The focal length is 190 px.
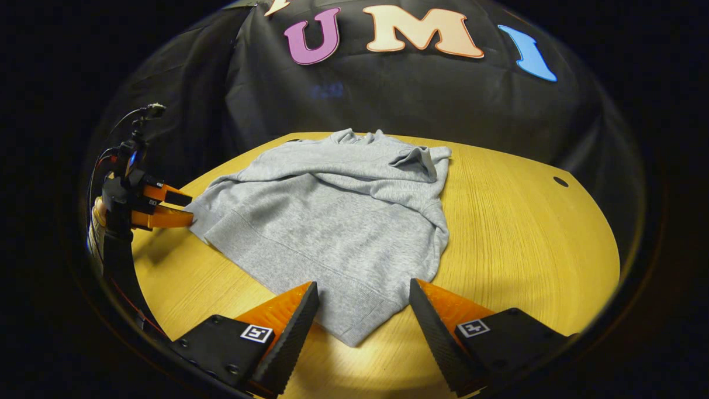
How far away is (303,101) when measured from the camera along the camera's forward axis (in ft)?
2.108

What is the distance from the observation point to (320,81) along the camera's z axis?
560 millimetres

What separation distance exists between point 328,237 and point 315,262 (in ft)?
0.123

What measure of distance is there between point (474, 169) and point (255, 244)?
429mm

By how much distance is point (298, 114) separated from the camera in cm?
69.3

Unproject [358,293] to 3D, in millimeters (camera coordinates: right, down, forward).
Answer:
(2, 88, 137)

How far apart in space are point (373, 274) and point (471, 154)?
47.1 centimetres

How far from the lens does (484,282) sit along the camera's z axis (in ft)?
0.427

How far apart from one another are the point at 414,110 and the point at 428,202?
0.446 metres

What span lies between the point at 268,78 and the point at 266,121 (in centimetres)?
25.1

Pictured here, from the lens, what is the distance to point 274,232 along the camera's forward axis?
0.206m

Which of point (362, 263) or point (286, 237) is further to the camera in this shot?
point (286, 237)

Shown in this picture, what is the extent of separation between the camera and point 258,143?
2.803 ft

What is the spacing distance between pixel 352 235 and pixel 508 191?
299 millimetres

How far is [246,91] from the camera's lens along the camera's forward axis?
65.5cm

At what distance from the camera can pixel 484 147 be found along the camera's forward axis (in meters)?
0.483

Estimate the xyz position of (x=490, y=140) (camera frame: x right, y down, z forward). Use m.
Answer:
(0.433, -0.219, 0.458)

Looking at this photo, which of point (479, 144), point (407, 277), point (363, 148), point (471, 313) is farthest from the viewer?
point (479, 144)

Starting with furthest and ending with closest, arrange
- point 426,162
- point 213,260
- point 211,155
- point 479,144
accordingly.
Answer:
point 211,155 > point 479,144 > point 426,162 > point 213,260

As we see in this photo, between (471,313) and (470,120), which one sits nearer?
(471,313)

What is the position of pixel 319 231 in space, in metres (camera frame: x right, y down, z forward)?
(-0.040, 0.041, 0.208)

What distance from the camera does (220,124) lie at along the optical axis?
2.411 feet

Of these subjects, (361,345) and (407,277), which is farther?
(407,277)
